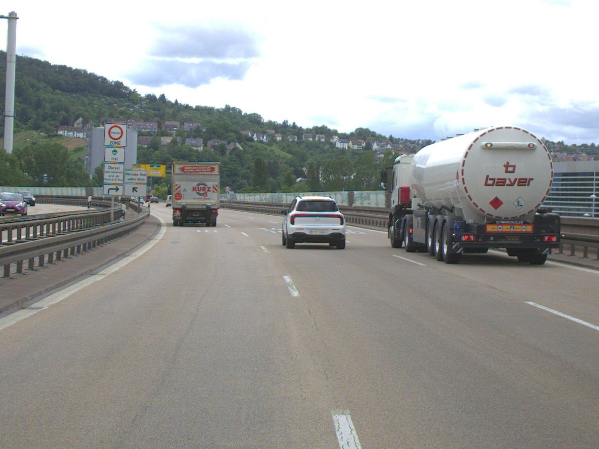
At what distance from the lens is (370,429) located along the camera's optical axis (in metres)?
9.30

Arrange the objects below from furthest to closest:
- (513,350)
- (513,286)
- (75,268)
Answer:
1. (75,268)
2. (513,286)
3. (513,350)

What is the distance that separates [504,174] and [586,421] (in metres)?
22.5

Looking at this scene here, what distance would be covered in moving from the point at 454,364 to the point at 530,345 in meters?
2.23

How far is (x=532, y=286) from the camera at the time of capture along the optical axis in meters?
25.4

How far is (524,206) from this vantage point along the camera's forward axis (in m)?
32.1

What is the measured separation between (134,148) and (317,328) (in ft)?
110

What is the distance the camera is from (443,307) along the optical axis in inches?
787

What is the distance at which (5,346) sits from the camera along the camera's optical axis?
14.0 metres

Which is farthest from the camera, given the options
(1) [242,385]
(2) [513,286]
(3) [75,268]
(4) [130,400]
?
(3) [75,268]

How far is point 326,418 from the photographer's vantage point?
9630 mm

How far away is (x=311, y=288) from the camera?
23942mm

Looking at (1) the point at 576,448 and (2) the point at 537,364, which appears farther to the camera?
(2) the point at 537,364

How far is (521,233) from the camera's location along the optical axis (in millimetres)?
31915

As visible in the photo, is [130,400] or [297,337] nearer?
[130,400]

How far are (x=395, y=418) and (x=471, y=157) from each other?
24248mm

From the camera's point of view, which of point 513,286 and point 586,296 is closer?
point 586,296

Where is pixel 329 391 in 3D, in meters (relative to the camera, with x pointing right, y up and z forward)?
(0.25, -1.34, 11.04)

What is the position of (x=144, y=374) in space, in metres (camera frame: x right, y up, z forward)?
(-1.36, -1.31, 11.91)

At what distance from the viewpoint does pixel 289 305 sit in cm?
2002

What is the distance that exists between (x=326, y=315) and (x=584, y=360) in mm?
5177

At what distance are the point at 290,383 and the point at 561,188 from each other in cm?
2169

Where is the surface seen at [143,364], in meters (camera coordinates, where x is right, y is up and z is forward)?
(-1.45, -1.29, 12.58)
